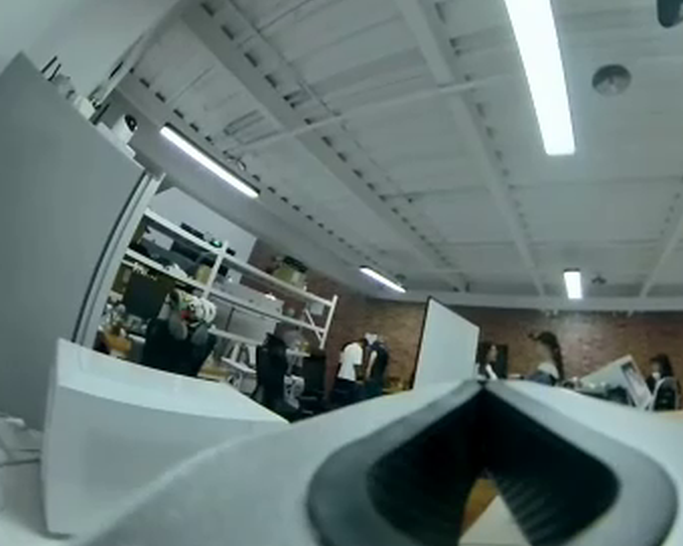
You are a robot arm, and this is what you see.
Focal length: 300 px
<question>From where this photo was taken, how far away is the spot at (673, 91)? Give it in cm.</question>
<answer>77.8 cm</answer>
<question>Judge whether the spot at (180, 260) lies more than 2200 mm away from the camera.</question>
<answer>yes</answer>
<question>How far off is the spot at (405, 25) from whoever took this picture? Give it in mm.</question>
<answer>1258 mm</answer>
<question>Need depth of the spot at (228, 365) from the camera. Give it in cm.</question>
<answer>281.9 cm</answer>
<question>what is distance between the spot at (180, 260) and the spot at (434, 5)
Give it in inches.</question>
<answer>119.1 in</answer>
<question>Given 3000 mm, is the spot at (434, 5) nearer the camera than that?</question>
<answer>yes</answer>
